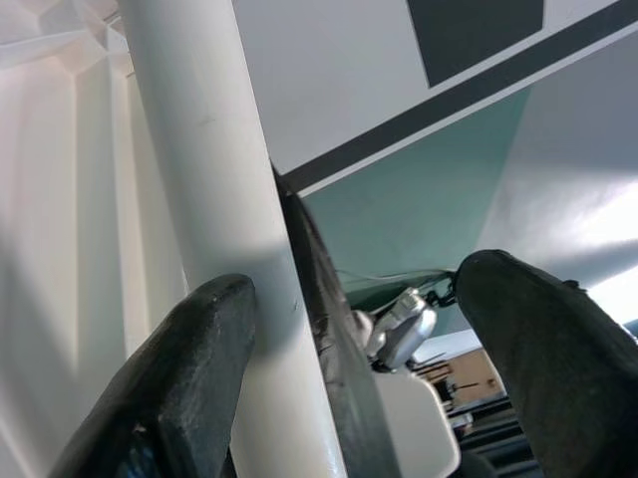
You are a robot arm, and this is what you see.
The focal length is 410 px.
**Question:** what depth is the spot at pixel (x=553, y=434) at
**Answer:** 0.068 m

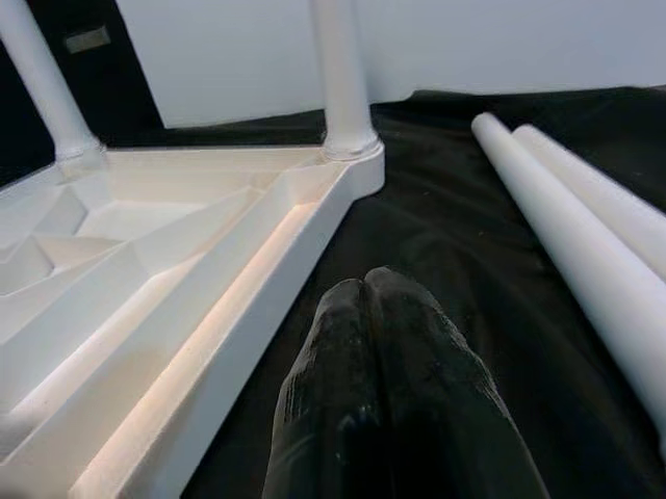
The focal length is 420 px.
**Question:** what depth is the spot at pixel (x=221, y=412) at
**Answer:** 0.174 m

